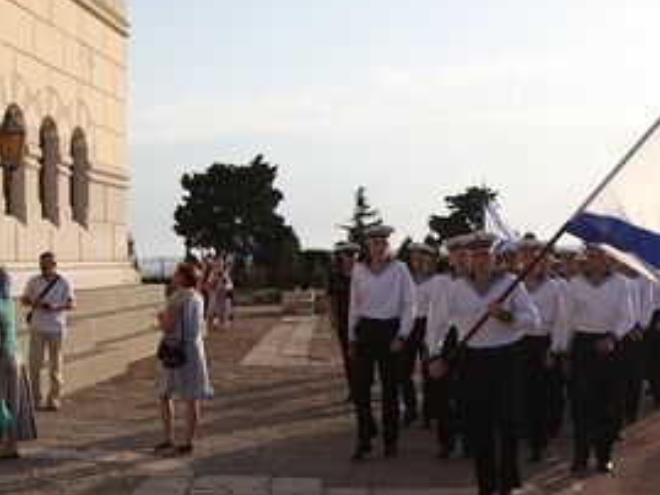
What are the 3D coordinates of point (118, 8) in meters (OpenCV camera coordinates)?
(-3.99, -4.51, 19.79)

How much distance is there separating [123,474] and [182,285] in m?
1.69

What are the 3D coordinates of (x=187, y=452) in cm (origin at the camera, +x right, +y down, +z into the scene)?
(-126, 181, 908)

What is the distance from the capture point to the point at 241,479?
8025 mm

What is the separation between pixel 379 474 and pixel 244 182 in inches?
1510

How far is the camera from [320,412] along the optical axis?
11.8m

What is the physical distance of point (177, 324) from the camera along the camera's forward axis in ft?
28.8

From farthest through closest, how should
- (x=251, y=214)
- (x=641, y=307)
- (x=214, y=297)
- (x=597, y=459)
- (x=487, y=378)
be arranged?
1. (x=251, y=214)
2. (x=214, y=297)
3. (x=641, y=307)
4. (x=597, y=459)
5. (x=487, y=378)

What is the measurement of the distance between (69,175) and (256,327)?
9.93 metres

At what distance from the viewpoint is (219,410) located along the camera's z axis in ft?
39.0

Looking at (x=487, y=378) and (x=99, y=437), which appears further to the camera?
(x=99, y=437)

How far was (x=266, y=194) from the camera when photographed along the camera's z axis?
46475 millimetres

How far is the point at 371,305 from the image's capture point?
9162mm

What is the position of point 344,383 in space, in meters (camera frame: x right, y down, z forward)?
(0.20, 1.91, 14.46)

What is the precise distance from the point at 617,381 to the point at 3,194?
29.4ft

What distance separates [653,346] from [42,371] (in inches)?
280

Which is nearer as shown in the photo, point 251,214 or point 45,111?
point 45,111

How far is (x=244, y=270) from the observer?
44.0 meters

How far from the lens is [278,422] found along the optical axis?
1106cm

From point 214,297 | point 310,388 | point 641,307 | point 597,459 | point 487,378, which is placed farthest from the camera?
point 214,297

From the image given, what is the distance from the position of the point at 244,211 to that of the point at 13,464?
3794cm

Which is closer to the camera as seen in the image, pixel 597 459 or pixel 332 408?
pixel 597 459

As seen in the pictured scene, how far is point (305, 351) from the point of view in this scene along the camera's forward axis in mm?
19389
